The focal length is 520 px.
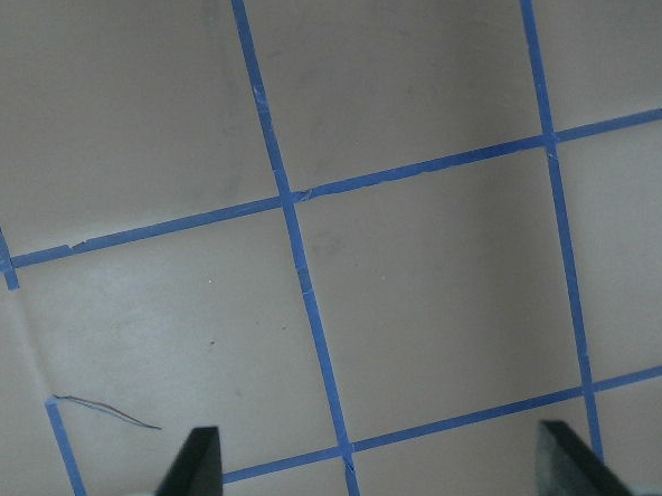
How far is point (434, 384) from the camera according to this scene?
0.49 meters

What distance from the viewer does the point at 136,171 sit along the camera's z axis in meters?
0.44

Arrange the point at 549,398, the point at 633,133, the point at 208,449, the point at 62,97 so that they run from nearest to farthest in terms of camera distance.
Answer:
1. the point at 208,449
2. the point at 62,97
3. the point at 633,133
4. the point at 549,398

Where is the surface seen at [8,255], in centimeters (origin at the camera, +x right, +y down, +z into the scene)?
(-27.6, 0.6, 44.7)

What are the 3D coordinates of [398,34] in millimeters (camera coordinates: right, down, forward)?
(57, -181, 439)

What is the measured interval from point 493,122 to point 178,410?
1.256 feet

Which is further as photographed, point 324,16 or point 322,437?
point 322,437

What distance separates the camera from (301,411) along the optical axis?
18.98 inches

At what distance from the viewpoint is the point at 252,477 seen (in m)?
0.49

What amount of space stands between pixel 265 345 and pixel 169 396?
0.10 meters

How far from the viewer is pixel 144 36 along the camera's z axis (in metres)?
0.43

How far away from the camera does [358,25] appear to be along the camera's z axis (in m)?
0.44

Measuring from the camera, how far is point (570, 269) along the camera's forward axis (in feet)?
1.56

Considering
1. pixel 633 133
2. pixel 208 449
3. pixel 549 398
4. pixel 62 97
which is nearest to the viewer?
pixel 208 449

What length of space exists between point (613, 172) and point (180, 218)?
0.39 m

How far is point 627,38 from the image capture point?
17.71 inches

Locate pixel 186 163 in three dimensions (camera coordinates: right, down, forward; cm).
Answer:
(-12.3, -7.2, 44.5)

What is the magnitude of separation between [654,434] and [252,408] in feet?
1.29

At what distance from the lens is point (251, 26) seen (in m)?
0.43

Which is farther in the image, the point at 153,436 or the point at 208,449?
the point at 153,436

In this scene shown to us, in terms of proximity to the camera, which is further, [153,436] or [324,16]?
[153,436]

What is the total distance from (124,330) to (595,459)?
0.42 meters

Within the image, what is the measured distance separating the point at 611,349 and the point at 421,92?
301 millimetres
